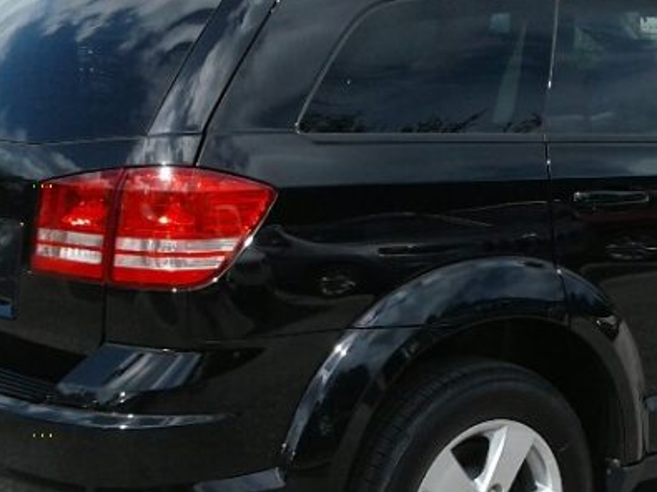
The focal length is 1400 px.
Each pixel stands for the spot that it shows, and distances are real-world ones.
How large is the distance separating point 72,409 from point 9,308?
352mm

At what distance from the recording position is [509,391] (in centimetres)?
337

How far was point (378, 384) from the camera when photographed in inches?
125

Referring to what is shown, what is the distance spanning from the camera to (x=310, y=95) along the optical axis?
10.7ft

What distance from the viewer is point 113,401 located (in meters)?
3.11

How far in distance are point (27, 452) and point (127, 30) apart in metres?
1.01

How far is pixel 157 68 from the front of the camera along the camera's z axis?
10.7 feet

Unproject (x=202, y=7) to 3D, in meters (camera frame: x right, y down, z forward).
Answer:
(-0.29, -0.56, 3.32)

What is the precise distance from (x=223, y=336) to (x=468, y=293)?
23.5 inches

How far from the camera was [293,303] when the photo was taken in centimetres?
312

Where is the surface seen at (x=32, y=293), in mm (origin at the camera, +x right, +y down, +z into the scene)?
(-670, 107, 3305)

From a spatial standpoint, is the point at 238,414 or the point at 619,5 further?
the point at 619,5

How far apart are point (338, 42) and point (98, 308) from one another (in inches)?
32.5

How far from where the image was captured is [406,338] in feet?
10.5

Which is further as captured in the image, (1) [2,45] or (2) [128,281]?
(1) [2,45]

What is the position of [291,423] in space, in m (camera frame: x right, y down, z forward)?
(-0.08, 0.39, 3.14)

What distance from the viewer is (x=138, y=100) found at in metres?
3.25

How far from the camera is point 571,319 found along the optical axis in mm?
3469

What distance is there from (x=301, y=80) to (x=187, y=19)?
0.31 metres

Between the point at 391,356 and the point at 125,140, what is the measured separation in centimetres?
77
